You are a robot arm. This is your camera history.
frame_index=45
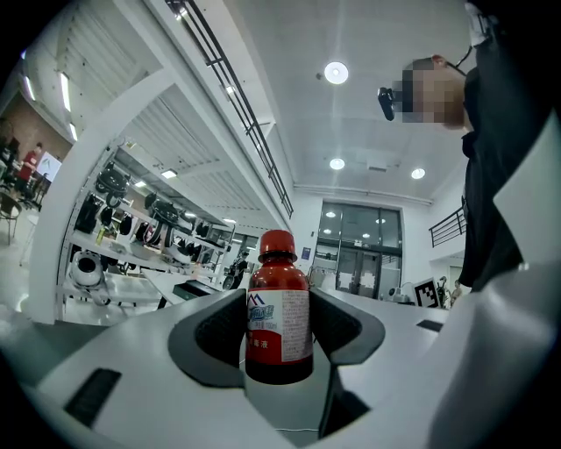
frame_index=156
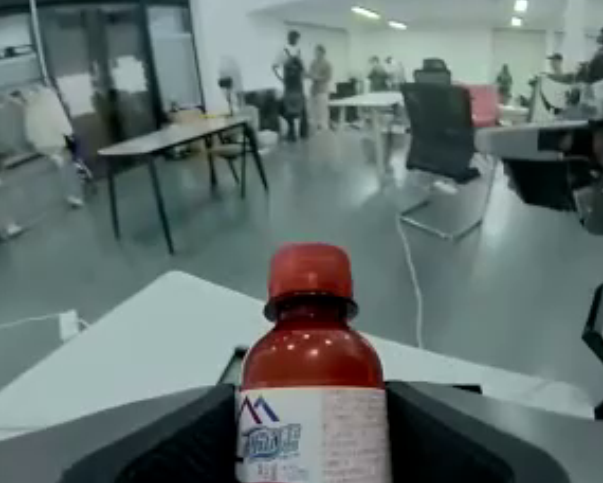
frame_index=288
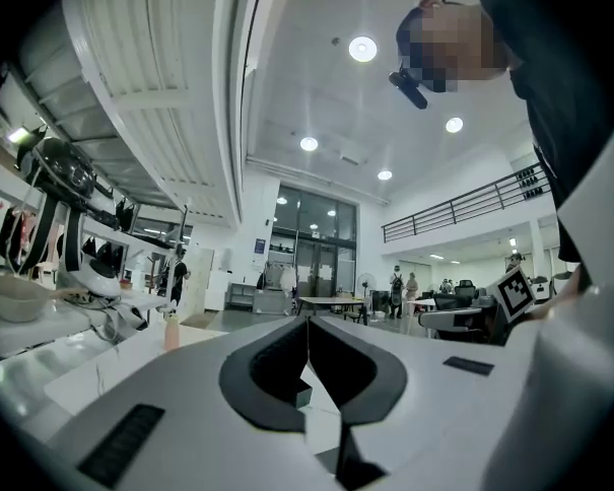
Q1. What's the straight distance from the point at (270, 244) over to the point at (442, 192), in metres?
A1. Approx. 6.08 m.

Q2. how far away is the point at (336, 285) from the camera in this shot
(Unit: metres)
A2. Approx. 5.72 m.

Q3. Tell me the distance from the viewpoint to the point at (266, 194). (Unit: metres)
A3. Approx. 5.11 m.

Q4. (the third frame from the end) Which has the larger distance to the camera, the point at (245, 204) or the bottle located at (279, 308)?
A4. The point at (245, 204).

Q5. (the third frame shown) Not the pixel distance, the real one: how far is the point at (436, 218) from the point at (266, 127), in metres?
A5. Approx. 6.07 m.

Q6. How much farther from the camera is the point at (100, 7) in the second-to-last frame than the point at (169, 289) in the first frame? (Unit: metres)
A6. 2.78 m.

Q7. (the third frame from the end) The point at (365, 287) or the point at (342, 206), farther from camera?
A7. The point at (342, 206).

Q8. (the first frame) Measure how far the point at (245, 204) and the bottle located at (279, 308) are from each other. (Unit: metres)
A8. Approx. 3.98 m.

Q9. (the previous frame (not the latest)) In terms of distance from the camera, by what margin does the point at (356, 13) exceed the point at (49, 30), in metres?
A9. Approx. 2.19 m.

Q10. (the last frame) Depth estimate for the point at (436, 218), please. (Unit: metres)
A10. Approx. 4.13 m.

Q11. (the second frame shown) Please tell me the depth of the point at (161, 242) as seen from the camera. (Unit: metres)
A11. Approx. 2.32 m.

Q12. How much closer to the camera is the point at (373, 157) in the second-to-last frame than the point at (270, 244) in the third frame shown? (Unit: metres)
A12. 1.40 m.

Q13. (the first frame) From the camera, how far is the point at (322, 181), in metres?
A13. Approx. 5.48 m.

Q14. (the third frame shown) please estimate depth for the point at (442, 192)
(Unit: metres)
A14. Approx. 3.92 m.

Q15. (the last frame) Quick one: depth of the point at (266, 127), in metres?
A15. Approx. 3.73 m.

